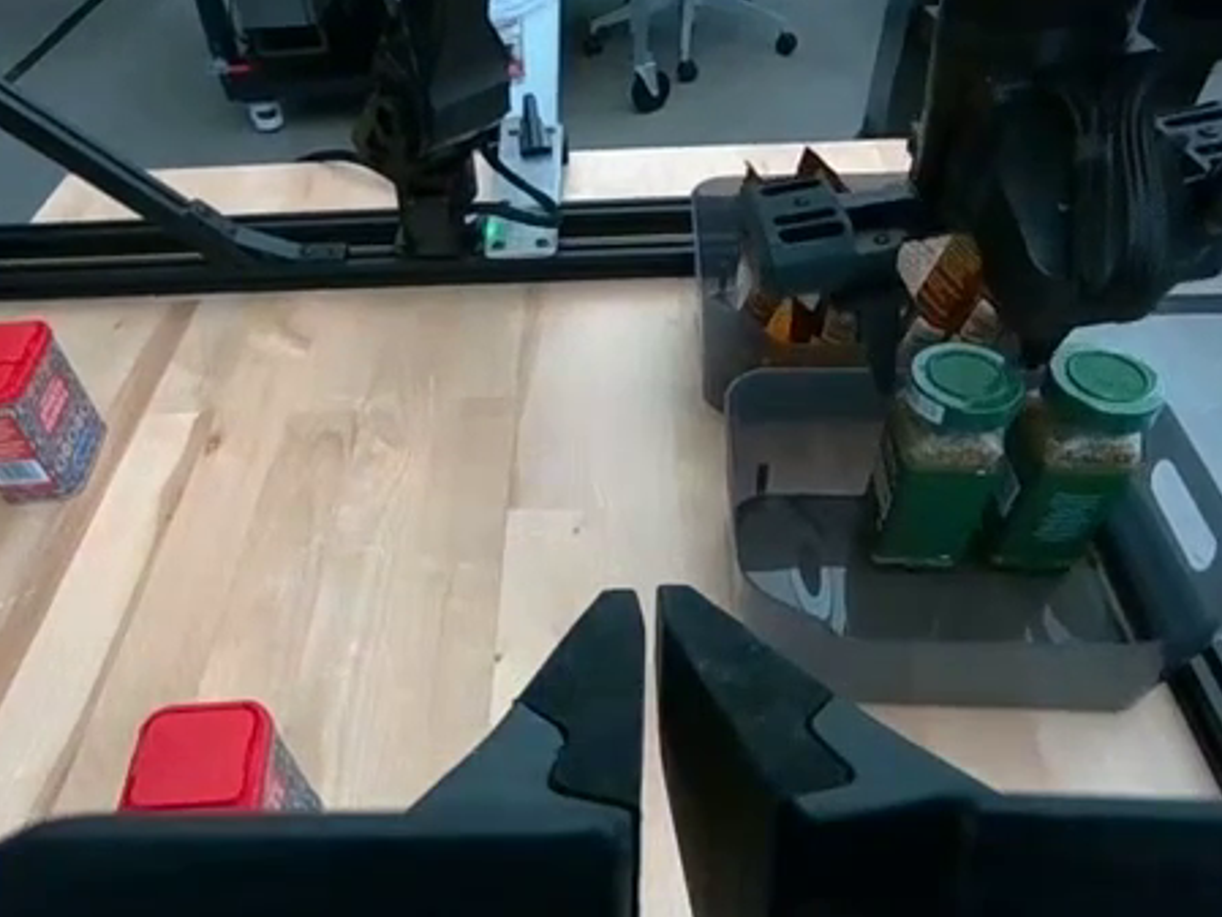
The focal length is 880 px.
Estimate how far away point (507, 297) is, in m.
0.62
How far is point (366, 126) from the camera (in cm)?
56.1
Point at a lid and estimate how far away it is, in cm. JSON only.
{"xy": [967, 387], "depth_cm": 36.8}
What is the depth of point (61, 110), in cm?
278.1
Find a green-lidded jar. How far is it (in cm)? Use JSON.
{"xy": [943, 444], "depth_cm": 37.5}
